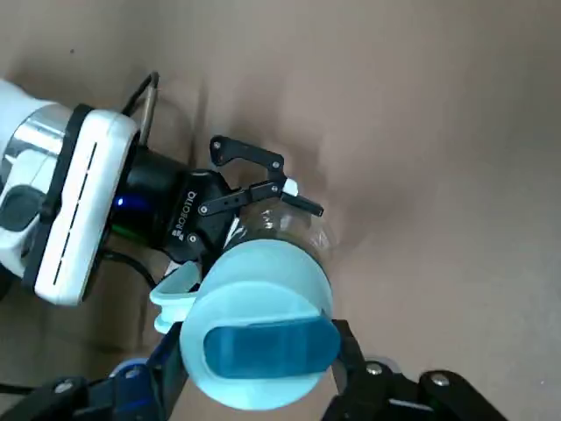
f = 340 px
[request] Need to know: does aligning with the jar at pixel [294, 224] require a leftward move of the jaws?
[reply] No.
[request] After a 25 centimeters push forward along its pointing axis, is the end effector still shy of the jar at pixel [294, 224]?
[reply] No.
[request] How far back from the lens is the light-blue lid at pixel [261, 337] in centimetres? Just the number.
[reply] 12
